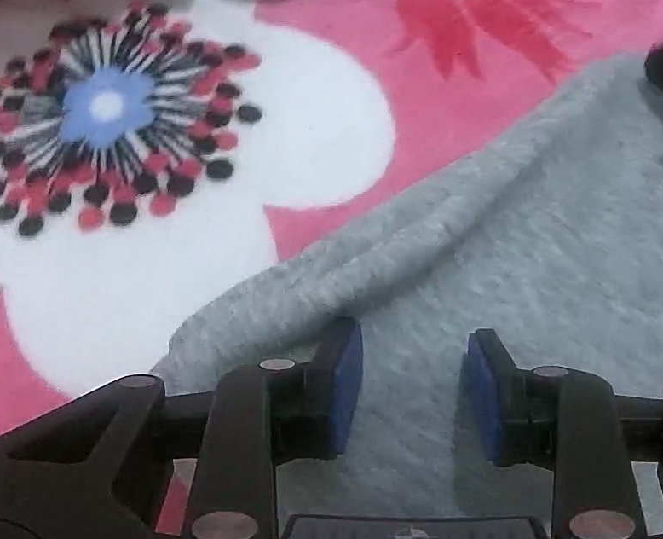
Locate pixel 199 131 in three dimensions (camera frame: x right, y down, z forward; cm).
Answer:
(-5.4, -5.4, 24.8)

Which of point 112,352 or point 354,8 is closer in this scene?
point 112,352

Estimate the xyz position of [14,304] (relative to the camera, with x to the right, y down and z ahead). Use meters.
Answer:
(-0.112, 0.014, 0.203)

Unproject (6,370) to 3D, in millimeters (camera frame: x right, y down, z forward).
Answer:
(-109, 35, 191)

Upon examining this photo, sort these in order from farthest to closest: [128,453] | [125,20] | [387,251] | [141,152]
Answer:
[125,20]
[141,152]
[387,251]
[128,453]

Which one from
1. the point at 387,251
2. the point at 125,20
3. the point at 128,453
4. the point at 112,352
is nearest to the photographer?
the point at 128,453

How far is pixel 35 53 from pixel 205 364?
0.659 feet

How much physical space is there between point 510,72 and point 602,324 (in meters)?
0.17

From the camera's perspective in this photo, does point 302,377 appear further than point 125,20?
No

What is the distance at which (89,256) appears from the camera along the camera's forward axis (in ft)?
0.71

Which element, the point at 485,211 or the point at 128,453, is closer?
the point at 128,453

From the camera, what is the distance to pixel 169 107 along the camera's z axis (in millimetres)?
253

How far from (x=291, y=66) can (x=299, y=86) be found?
0.045 feet

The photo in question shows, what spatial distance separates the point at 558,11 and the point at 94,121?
24.8 cm

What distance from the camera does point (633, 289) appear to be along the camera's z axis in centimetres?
14.8

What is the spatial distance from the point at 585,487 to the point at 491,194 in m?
0.10

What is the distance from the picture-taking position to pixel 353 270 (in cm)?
14.9

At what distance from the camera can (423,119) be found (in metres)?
0.26

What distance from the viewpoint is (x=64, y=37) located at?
0.888ft

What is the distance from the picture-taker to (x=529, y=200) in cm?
15.9

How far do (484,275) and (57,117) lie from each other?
19.1cm

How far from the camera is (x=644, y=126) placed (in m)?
0.16

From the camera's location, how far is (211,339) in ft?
0.49
